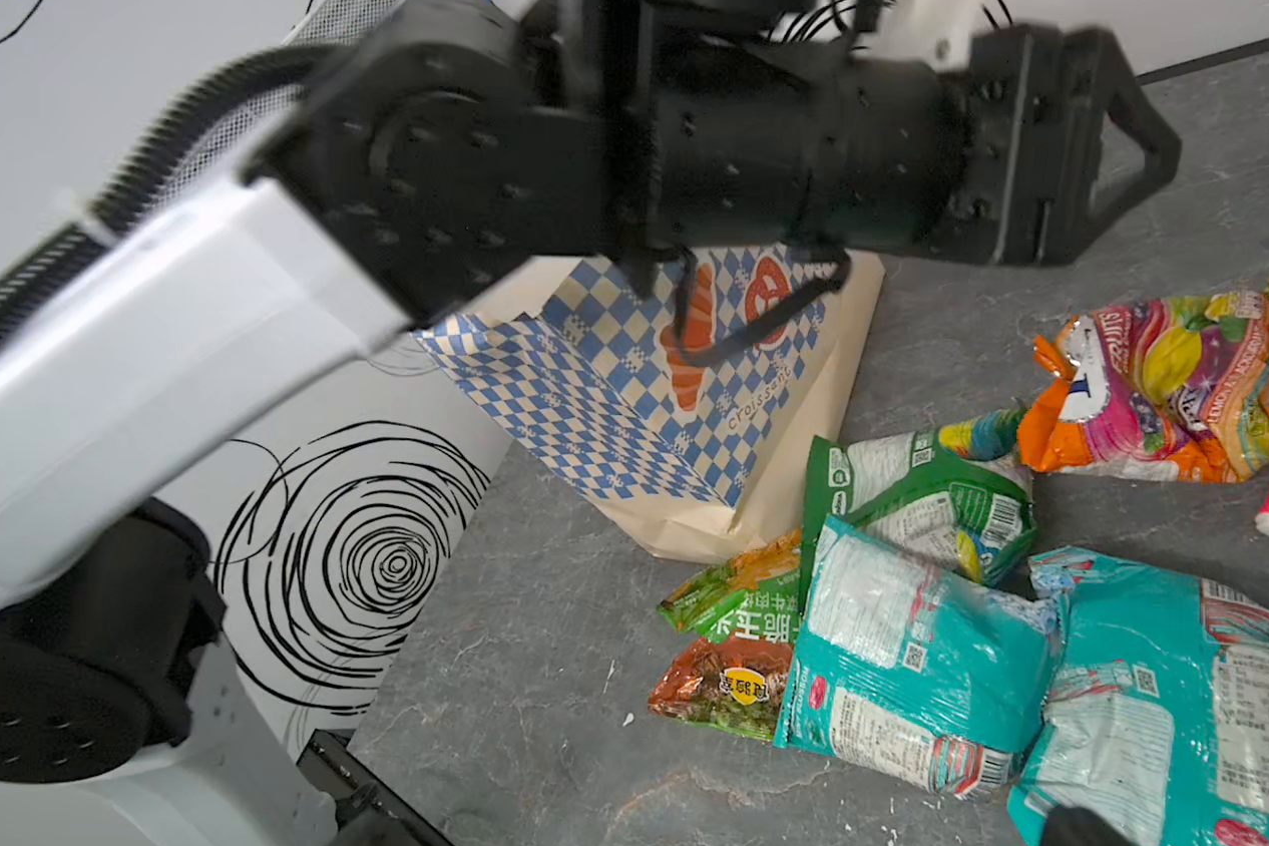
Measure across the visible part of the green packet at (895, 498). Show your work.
Real span ≈ 14.6 cm
Endpoints: (804, 502), (1029, 494)
Span in the image = √((1029 - 804)² + (502 - 494)²) = 225 px
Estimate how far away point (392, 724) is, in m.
0.681
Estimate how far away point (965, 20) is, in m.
0.217
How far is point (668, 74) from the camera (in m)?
0.181
